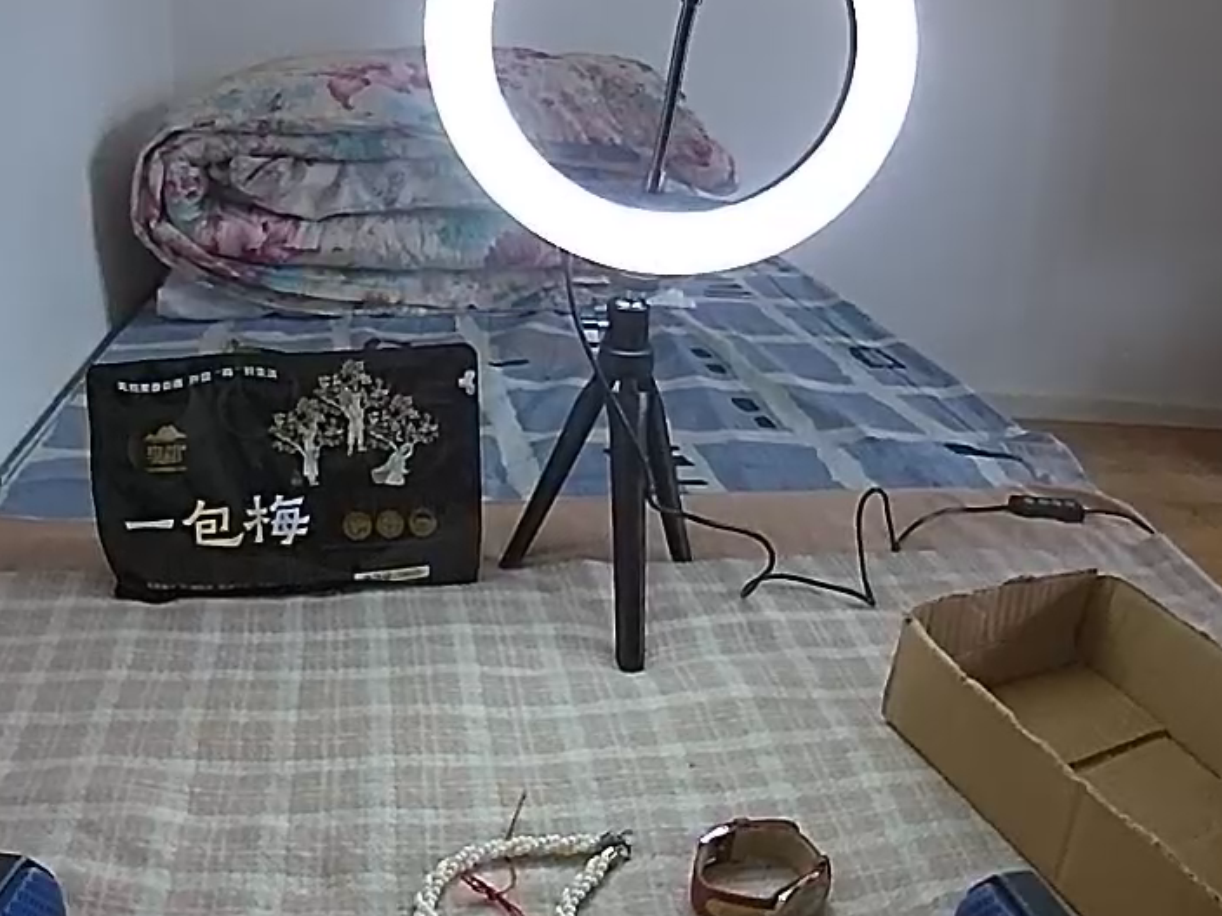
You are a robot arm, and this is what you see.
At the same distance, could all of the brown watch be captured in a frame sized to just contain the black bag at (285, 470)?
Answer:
yes
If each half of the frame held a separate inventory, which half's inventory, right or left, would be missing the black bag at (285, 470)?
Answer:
right
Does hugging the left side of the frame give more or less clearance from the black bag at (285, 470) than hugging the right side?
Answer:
less
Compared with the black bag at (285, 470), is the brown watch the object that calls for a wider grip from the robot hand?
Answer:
no
